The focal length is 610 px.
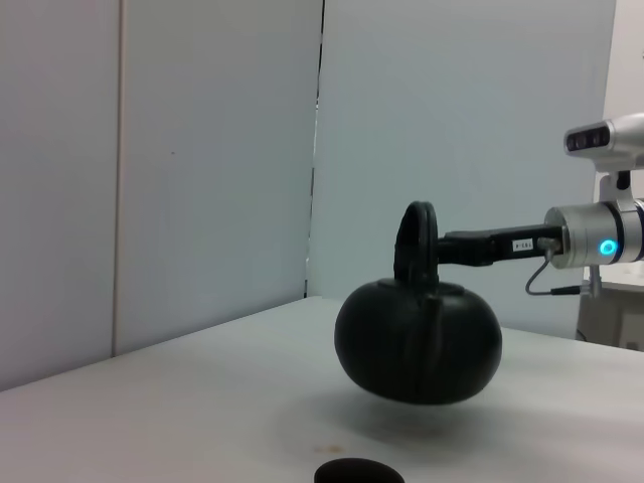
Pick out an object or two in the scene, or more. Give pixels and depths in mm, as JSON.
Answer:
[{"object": "teapot", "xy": [417, 340], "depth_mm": 423}]

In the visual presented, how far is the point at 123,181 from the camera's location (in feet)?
2.013

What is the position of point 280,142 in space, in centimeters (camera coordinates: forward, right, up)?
(85.9, -4.9, 14.3)

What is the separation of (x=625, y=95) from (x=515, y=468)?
1.916 metres

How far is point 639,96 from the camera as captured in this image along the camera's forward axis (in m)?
2.001

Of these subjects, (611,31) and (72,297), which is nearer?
(72,297)

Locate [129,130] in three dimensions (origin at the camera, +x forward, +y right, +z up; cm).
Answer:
(61.2, -18.4, 11.3)

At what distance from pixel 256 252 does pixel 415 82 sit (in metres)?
0.332

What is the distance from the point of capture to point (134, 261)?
0.639 meters

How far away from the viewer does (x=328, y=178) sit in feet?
3.117

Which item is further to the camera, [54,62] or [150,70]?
[150,70]

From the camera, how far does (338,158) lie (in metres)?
0.939

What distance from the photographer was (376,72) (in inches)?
35.50

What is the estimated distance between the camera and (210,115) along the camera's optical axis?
0.720 m

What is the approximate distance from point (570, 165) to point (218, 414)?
0.562m

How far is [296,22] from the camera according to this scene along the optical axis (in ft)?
2.830

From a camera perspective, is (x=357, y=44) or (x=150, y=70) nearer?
(x=150, y=70)

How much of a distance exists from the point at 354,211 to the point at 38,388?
20.91 inches
